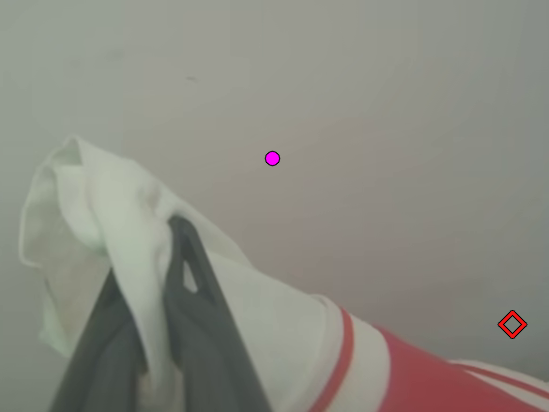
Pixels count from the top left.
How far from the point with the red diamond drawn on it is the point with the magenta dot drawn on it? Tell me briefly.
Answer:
Best guess: 0.270 m.
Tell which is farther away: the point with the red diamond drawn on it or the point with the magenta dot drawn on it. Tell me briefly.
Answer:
It's the point with the red diamond drawn on it.
